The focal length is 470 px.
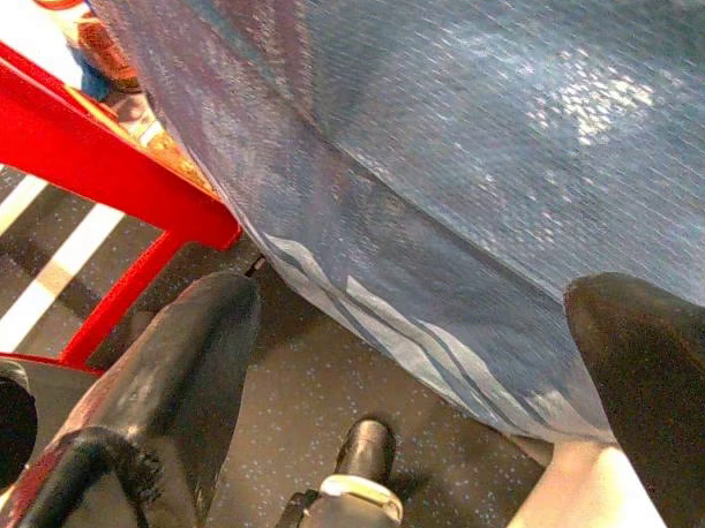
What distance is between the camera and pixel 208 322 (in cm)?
7.4

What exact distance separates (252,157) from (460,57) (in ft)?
0.588

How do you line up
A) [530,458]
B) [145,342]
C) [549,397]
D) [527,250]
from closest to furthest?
[145,342] < [527,250] < [549,397] < [530,458]

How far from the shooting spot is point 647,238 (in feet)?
0.405

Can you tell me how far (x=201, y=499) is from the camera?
7.1 centimetres

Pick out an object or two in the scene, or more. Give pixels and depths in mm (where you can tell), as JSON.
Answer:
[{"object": "blue plastic film", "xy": [442, 156]}, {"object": "red stool leg", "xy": [106, 173], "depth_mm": 453}, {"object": "speckled floor", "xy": [291, 409], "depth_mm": 673}]

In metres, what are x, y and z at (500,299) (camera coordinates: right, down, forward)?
(0.059, 0.014, 0.189)

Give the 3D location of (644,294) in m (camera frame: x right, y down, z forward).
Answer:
(0.050, 0.005, 0.081)

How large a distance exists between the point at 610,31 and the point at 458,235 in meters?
0.083

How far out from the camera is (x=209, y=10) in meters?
0.175

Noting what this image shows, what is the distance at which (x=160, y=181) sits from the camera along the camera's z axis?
525mm

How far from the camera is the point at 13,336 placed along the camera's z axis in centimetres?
76.5

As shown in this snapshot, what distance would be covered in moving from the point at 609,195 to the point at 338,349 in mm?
580

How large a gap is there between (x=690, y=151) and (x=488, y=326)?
132mm

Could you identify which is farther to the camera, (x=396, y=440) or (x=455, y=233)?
(x=396, y=440)

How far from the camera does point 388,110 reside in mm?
141

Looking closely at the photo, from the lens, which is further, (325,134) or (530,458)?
(530,458)

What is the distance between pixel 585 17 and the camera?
9.4 centimetres
